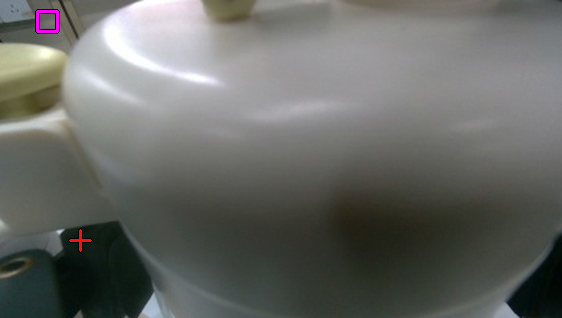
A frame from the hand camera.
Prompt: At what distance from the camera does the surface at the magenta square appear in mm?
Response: 995 millimeters

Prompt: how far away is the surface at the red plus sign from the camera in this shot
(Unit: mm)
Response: 56 millimeters

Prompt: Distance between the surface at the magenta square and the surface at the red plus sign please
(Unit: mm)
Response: 1315 millimeters

